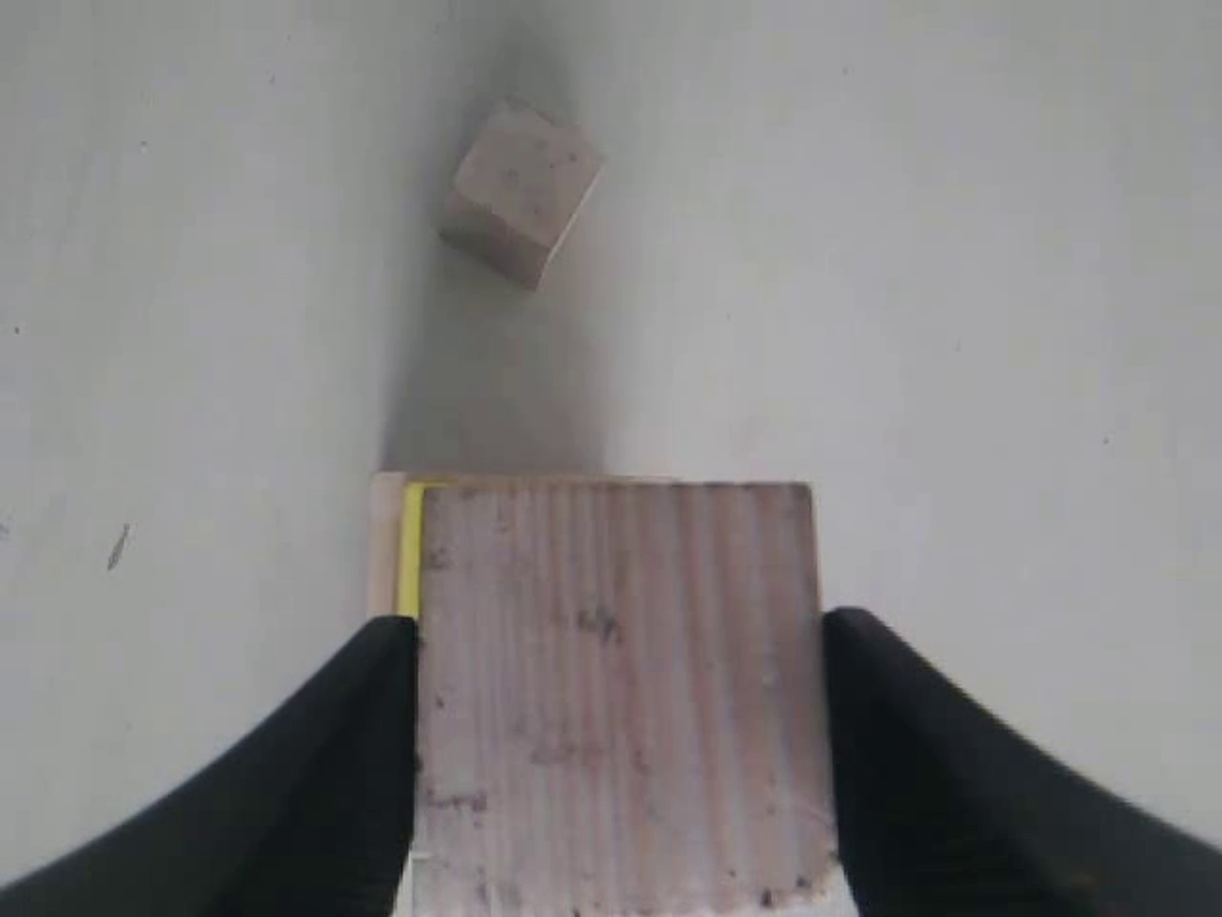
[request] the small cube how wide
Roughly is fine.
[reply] 4 centimeters.
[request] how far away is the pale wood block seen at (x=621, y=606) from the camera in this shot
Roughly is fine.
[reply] 11 centimeters.
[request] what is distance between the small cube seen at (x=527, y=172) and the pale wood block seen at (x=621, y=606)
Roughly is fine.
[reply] 22 centimeters.
